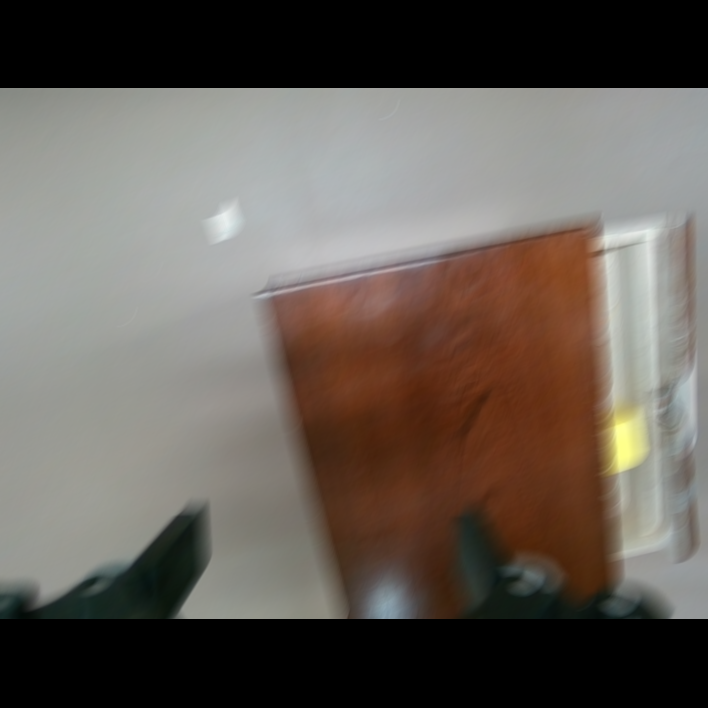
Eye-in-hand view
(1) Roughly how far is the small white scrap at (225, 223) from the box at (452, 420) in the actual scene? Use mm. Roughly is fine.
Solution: About 347 mm apart.
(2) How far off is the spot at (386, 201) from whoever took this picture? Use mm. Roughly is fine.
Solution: The depth is 505 mm.
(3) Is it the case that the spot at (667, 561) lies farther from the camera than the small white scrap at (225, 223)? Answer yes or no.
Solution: Yes
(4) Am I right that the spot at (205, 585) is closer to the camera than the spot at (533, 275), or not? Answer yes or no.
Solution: No
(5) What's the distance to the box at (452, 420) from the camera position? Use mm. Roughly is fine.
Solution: It's 348 mm away.
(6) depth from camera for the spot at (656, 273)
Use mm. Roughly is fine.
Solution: Maybe 376 mm.
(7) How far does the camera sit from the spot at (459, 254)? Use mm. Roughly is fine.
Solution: Approximately 319 mm.
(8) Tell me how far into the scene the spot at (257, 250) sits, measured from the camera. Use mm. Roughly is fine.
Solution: Somewhere near 509 mm.
